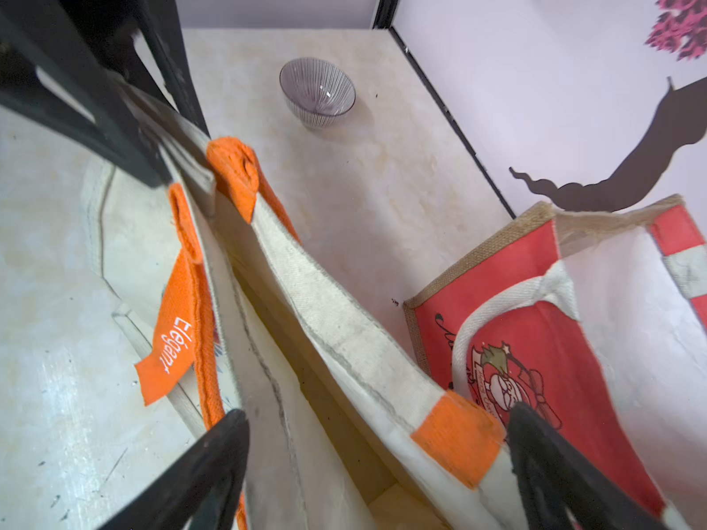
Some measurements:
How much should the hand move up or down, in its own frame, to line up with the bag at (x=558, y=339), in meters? 0.058 meters down
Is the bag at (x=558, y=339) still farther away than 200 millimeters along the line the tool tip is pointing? nope
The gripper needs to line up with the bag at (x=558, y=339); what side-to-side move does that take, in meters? 0.127 meters right
